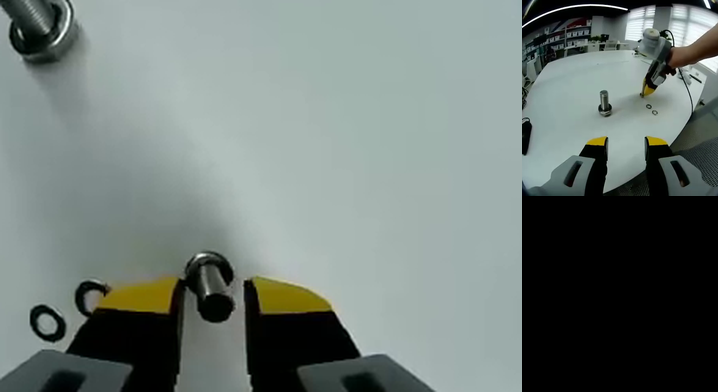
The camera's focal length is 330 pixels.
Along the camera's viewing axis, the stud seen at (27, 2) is 0.094 m out.
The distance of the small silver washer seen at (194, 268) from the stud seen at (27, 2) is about 0.136 m.
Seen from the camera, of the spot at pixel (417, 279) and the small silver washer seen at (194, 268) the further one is the spot at pixel (417, 279).
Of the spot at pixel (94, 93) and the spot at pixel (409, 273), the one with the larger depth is the spot at pixel (409, 273).
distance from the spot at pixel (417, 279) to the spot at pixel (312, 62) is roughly 0.129 m
